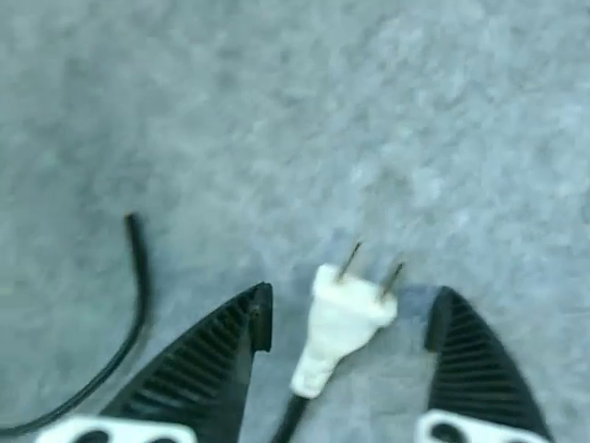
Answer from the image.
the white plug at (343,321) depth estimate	118 mm
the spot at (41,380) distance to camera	154 mm
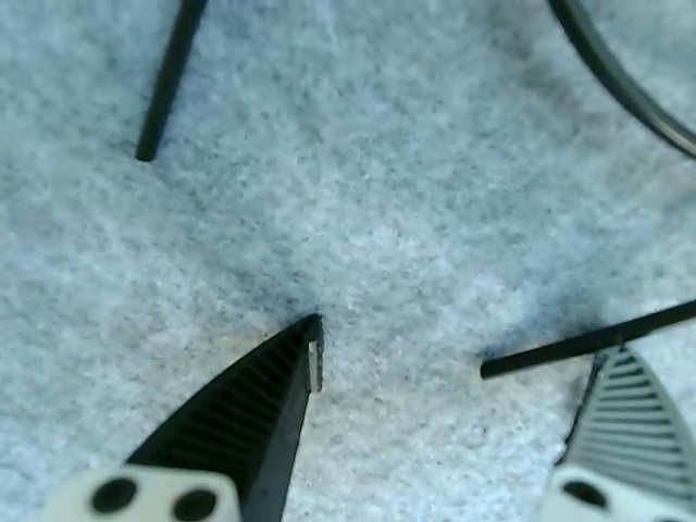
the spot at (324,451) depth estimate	141 mm
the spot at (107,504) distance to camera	72 mm
